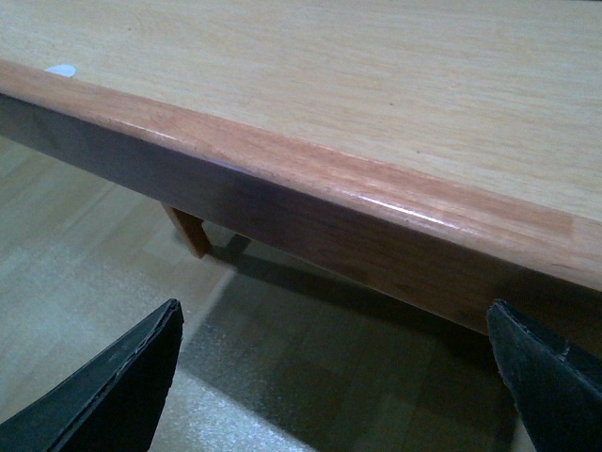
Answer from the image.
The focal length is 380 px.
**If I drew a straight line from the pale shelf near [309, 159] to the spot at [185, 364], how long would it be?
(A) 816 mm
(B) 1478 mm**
A

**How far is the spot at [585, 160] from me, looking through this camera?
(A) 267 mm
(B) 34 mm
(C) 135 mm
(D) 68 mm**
C

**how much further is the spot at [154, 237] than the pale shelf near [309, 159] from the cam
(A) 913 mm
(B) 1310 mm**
A

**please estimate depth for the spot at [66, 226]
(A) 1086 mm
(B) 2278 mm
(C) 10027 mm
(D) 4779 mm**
A

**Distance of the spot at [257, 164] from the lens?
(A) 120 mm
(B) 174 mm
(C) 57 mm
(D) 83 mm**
A

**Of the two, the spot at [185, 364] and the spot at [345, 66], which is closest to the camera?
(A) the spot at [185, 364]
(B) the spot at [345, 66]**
B

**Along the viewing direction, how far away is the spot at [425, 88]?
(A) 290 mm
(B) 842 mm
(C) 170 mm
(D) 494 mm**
C

